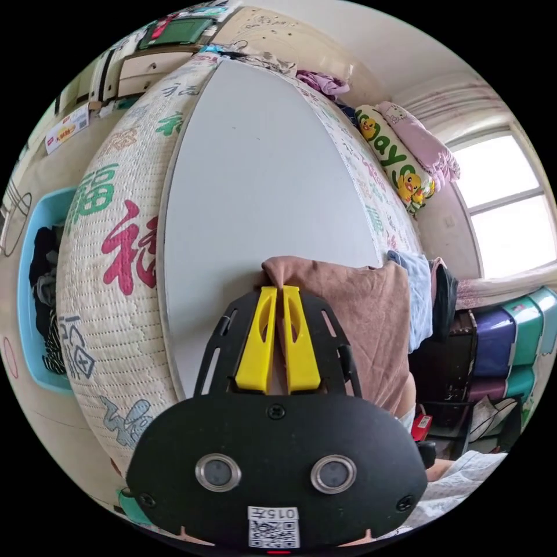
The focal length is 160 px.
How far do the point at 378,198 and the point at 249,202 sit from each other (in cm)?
55.3

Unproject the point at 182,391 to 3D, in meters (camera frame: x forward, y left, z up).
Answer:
(0.114, 0.090, -0.098)

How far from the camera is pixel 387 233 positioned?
464mm

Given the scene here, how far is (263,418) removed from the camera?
0.044 meters

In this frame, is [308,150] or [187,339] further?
[308,150]

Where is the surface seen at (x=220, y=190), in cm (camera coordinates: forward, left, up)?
(16.7, 7.1, 11.2)

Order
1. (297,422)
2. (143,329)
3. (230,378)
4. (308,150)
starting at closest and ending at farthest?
(297,422) < (230,378) < (143,329) < (308,150)

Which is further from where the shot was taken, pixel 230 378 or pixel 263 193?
pixel 263 193

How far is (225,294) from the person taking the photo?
15.4 centimetres

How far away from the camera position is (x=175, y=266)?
13.1cm

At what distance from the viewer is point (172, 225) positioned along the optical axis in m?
0.133

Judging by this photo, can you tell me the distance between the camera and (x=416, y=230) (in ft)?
3.298

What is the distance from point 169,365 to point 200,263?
0.332 feet

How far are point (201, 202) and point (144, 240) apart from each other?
2.89 inches

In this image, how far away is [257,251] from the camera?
0.182 metres

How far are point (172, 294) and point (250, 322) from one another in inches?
3.43

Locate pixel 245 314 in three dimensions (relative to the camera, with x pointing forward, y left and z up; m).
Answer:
(0.095, 0.021, -0.018)

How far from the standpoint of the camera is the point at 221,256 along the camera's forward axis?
0.516 feet

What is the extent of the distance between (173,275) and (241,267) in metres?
0.068

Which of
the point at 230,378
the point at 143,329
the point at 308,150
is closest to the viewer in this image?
the point at 230,378

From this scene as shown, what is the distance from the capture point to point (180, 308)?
0.128 meters

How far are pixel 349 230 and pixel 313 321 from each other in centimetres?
28.1

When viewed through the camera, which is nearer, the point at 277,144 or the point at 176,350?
the point at 176,350
